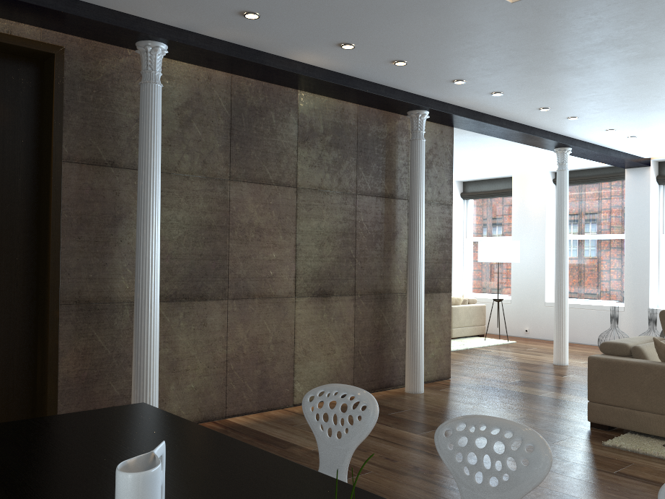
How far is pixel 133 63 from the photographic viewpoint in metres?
4.85

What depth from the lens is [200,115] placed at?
5.23 m

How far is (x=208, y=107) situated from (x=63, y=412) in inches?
102

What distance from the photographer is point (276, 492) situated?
1658 mm

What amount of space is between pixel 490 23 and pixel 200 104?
2343 millimetres

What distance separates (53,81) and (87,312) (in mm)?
1640

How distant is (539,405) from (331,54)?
3.73 metres

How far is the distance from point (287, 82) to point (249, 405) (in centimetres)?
283

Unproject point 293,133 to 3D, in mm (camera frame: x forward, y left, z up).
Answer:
(5851, 359, 1061)

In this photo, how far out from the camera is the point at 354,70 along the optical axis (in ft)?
18.3

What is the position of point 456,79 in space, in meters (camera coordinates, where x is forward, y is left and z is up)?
(5.78, -1.12, 1.54)

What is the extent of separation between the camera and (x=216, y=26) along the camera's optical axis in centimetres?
458

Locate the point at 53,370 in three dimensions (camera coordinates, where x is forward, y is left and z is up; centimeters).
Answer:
(445, 194, -84)

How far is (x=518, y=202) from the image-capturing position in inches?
462

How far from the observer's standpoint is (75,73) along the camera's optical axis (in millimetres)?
4561

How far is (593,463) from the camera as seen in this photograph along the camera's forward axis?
14.1 feet

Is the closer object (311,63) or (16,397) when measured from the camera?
(16,397)

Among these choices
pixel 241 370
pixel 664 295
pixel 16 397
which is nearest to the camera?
pixel 16 397

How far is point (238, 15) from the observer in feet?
14.3

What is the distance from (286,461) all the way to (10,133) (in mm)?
3632

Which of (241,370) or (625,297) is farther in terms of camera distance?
(625,297)

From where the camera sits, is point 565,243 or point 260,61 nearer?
point 260,61

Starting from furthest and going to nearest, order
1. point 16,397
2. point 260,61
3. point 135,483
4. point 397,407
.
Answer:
point 397,407 → point 260,61 → point 16,397 → point 135,483
